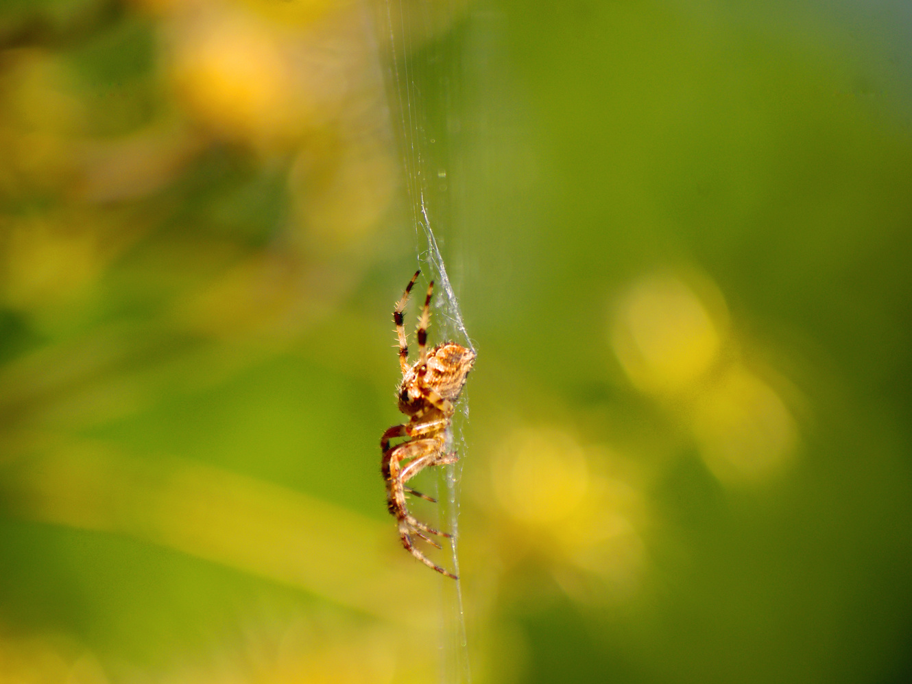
The brown spider at (424, 420) has a depth from the camera of 7.0 cm.
In real life, the brown spider at (424, 420) is about 2.7 cm long.
